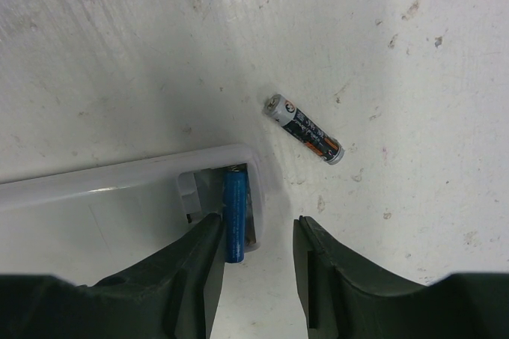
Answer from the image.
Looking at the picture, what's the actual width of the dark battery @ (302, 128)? Roughly 0.010 m.
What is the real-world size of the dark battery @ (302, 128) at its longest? around 0.043 m
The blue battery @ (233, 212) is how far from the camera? About 0.135 m.
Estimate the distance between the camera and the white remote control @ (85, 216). Maybe 0.127 m.
